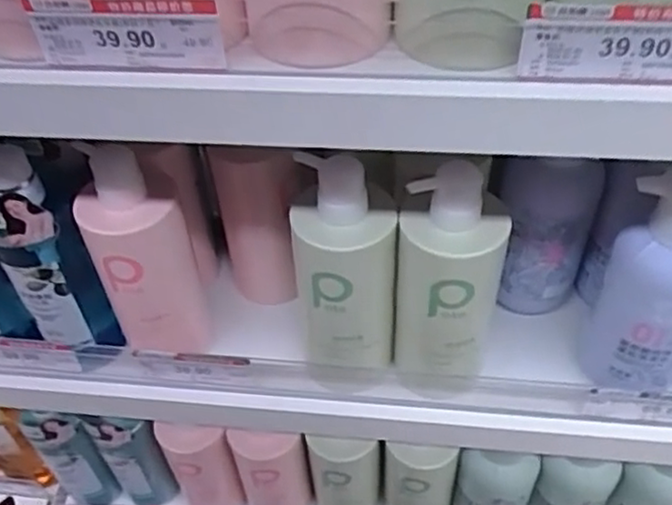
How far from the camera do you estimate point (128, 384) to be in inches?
23.80

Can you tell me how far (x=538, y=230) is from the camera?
21.77 inches

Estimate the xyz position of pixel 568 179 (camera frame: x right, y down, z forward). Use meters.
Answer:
(0.181, -0.057, 0.530)

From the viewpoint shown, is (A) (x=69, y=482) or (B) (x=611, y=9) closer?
(B) (x=611, y=9)

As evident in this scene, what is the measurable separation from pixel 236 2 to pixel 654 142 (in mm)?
218

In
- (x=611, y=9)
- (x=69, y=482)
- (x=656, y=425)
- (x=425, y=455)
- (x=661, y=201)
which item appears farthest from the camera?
(x=69, y=482)

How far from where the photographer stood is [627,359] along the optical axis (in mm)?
532

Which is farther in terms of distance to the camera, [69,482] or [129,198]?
[69,482]

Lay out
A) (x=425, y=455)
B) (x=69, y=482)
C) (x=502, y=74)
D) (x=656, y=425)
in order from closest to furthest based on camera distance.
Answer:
(x=502, y=74)
(x=656, y=425)
(x=425, y=455)
(x=69, y=482)

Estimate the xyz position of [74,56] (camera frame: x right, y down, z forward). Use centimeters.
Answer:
(-13.9, -10.4, 36.3)

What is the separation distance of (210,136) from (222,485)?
51.3 centimetres

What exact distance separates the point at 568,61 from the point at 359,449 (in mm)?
464

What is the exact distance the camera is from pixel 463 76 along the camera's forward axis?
1.134ft

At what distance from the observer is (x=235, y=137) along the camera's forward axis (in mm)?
367

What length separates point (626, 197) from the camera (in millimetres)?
538

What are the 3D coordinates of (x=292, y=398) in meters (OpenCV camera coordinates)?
(-0.038, 0.127, 0.593)

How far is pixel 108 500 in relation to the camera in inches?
32.63

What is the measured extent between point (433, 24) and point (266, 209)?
0.273 m

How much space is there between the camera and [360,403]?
584mm

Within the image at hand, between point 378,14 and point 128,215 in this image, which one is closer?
point 378,14

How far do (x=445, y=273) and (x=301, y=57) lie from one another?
19.5cm

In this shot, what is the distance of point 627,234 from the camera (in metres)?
0.498

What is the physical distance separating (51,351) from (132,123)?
0.304 m
